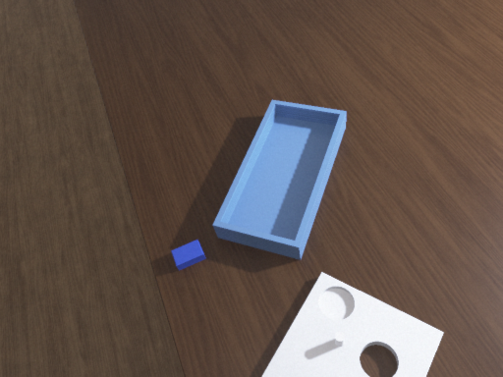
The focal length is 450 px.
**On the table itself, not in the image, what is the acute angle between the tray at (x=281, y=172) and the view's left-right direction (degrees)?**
69 deg

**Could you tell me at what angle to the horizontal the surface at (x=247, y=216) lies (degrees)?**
0 deg

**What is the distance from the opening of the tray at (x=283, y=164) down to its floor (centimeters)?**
2.8 cm

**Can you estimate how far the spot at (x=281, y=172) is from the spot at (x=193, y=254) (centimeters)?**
18.3 cm

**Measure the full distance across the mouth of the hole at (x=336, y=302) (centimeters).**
4.3 cm

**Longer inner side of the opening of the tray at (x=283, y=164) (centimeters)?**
23.0 cm

